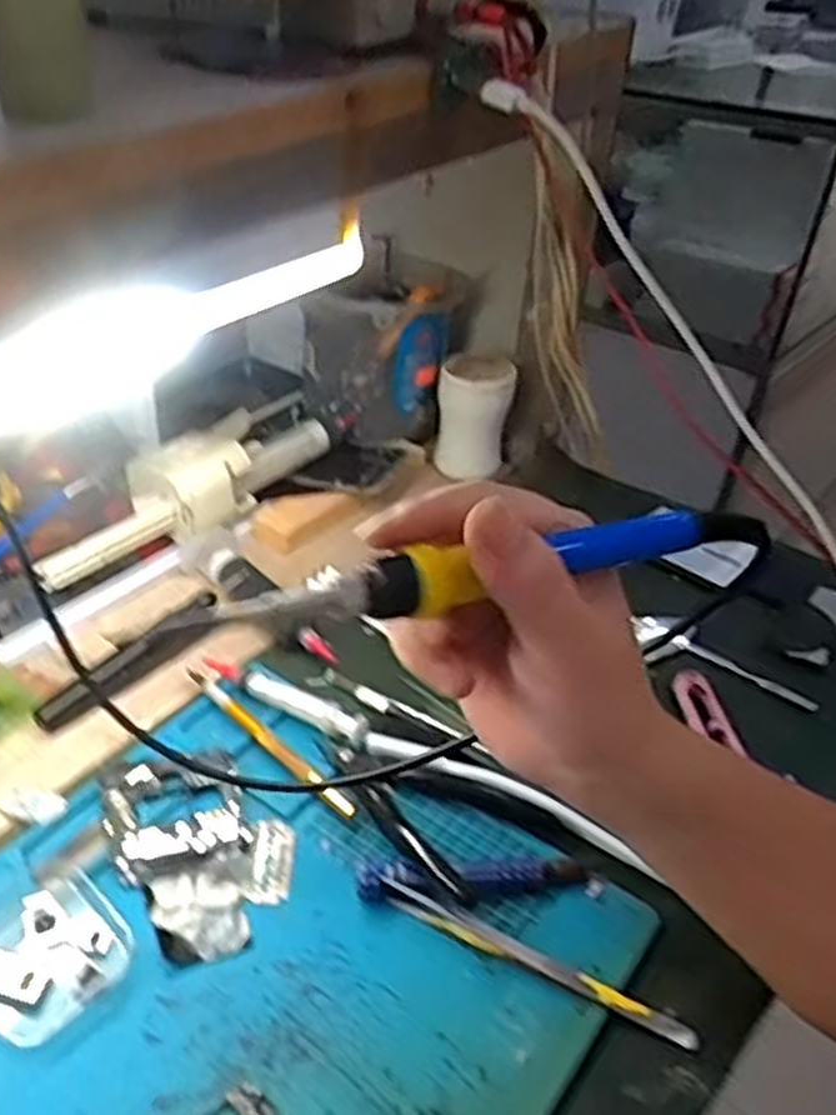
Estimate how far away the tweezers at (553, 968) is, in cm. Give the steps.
Edges: (381, 884), (701, 1044)
Actual size across the view ≈ 14.9 cm
Size in pixels = √((701 - 381)² + (1044 - 884)²) = 358 px
Focal length ≈ 920 px
Distance from the camera = focal length × actual size / size in pixels = 920 × 14.9 / 358 = 38.3 cm
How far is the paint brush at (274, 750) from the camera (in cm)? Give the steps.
Edges: (187, 666), (354, 817)
Actual size across the view ≈ 11.8 cm
Size in pixels = √((354 - 187)² + (817 - 666)²) = 225 px
Distance from the camera = focal length × actual size / size in pixels = 920 × 11.8 / 225 = 48.2 cm
